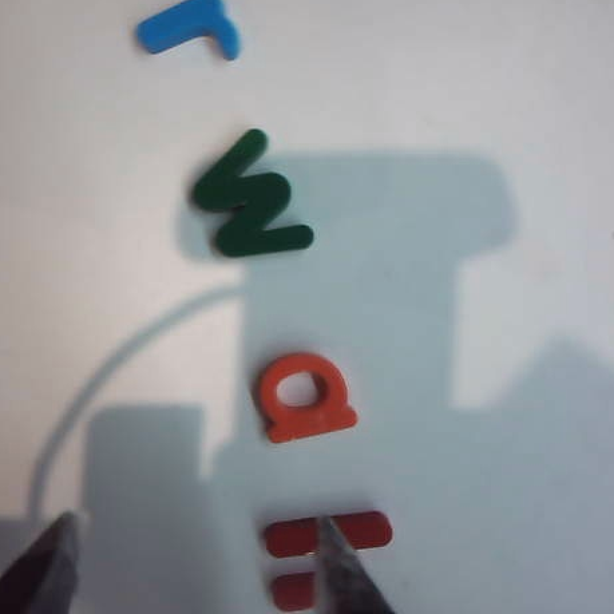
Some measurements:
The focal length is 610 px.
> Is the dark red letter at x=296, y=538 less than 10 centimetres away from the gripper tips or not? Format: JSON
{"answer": true}
